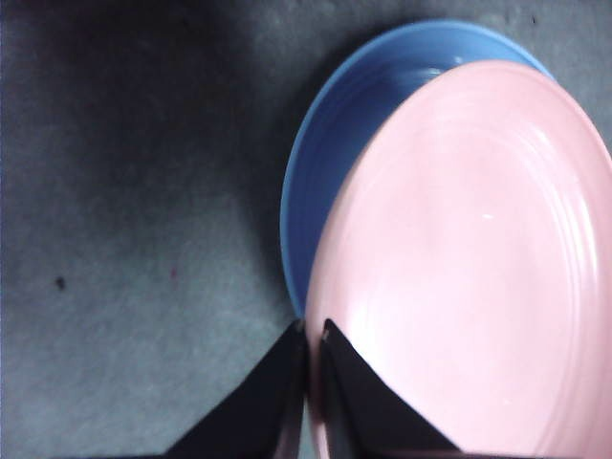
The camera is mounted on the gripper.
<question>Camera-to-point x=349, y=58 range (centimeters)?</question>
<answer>21.0 centimetres</answer>
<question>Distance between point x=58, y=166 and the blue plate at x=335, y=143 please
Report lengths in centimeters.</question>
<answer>12.3 centimetres</answer>
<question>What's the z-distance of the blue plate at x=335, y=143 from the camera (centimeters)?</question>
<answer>21.9 centimetres</answer>
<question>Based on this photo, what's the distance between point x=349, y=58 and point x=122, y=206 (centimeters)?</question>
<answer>12.5 centimetres</answer>
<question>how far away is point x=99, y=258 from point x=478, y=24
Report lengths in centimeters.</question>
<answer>24.3 centimetres</answer>
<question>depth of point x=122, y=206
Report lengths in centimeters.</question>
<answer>18.7 centimetres</answer>
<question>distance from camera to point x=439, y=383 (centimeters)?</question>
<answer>14.8 centimetres</answer>
